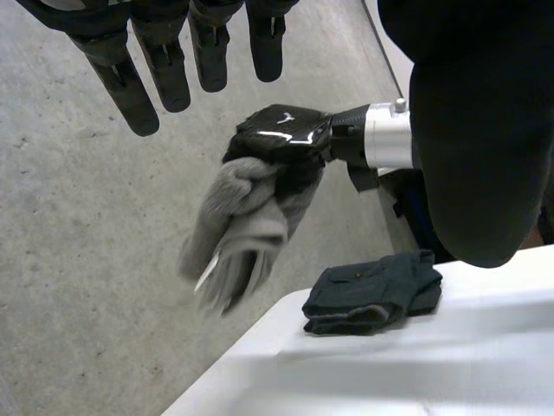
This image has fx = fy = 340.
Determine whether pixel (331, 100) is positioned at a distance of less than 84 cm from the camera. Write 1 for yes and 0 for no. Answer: 0
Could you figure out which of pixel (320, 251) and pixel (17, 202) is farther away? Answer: Pixel (320, 251).
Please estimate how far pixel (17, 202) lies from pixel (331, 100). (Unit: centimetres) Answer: 136.5 cm.
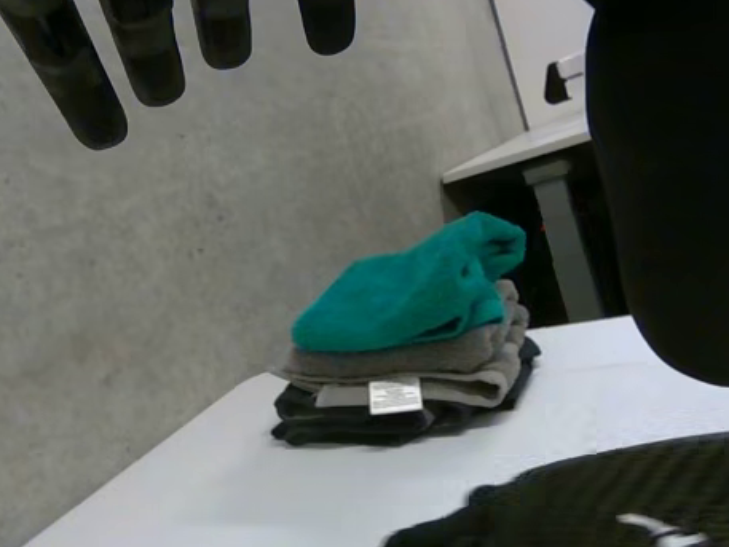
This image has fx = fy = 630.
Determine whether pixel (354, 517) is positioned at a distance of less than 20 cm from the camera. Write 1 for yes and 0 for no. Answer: 0
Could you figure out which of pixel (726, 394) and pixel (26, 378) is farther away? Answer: Pixel (26, 378).
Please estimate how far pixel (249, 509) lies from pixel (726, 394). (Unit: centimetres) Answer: 39.5 cm.
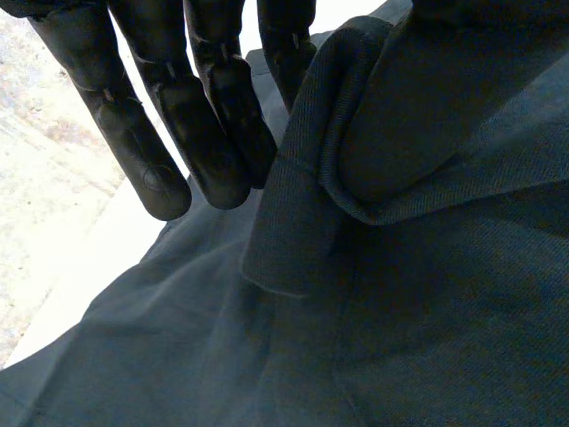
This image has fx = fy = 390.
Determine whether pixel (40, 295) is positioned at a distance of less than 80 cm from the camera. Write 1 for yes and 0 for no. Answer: 1
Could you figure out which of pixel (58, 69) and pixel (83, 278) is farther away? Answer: Pixel (58, 69).
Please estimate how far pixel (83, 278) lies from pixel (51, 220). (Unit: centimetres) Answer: 12.2 cm.
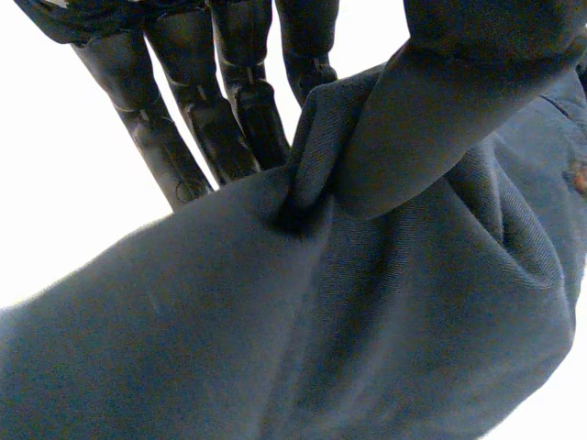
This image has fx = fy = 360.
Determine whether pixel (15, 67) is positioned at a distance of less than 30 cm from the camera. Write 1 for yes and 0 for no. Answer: 0
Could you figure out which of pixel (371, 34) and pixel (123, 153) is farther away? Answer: Pixel (371, 34).
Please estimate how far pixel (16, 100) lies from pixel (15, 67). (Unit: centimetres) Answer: 5.6 cm.
